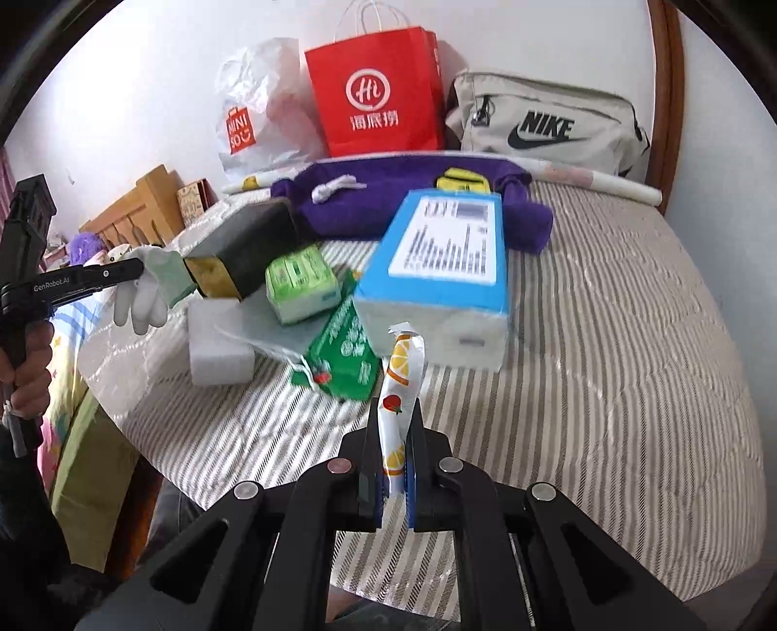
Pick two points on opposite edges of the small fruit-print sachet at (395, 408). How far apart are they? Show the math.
True span ≈ 1.2 cm
Endpoints: (377, 406), (412, 411)
Span in the image = sqrt((412 - 377)^2 + (411 - 406)^2) = 35 px
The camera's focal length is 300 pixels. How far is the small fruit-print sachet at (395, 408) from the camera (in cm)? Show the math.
Depth = focal length * true span / span in the image = 300 * 1.2 / 35 = 10.3 cm
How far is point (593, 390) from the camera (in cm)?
16.7
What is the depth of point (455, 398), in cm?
18.2
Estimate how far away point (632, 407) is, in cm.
15.2
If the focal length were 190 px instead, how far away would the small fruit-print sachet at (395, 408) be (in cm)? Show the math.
Depth = focal length * true span / span in the image = 190 * 1.2 / 35 = 6.5 cm
